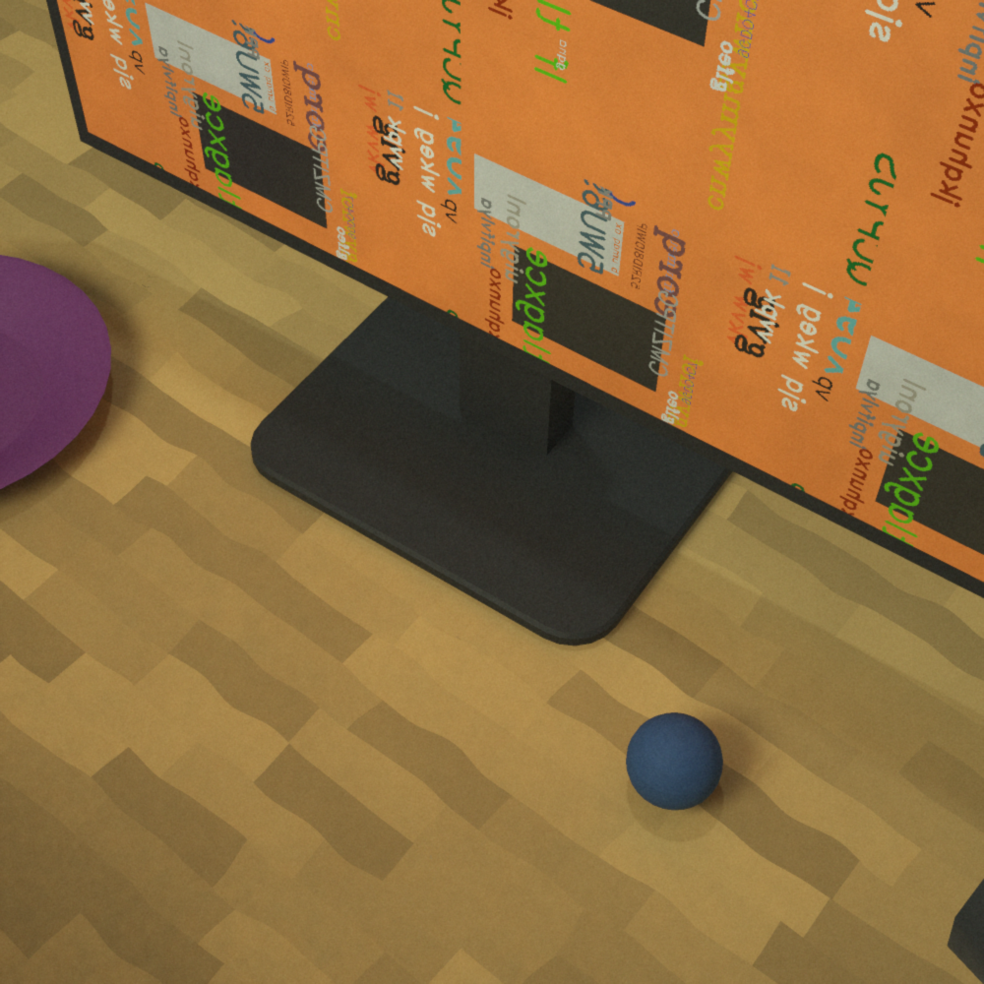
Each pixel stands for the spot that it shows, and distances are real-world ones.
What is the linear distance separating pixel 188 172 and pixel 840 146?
0.38m

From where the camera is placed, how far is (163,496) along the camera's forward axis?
0.82 meters

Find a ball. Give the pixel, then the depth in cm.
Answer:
(674,761), 68.6 cm

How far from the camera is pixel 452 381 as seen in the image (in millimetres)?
859

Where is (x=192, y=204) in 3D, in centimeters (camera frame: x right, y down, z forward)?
(-18.0, -17.3, 95.7)

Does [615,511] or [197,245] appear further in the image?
[197,245]

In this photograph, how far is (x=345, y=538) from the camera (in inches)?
31.75

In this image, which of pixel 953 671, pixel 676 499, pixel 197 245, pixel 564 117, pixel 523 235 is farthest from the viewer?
pixel 197 245

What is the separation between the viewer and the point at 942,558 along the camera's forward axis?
2.257 ft

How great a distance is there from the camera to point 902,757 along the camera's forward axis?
0.73 m

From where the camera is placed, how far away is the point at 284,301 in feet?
2.98

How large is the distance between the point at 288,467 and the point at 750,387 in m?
0.26

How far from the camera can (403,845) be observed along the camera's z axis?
0.70m

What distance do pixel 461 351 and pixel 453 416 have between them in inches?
1.82

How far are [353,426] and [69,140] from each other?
0.31 meters

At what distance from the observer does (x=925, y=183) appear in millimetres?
560

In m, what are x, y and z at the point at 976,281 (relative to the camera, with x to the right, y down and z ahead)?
(0.175, -0.076, 0.576)

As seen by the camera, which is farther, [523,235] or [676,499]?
[676,499]
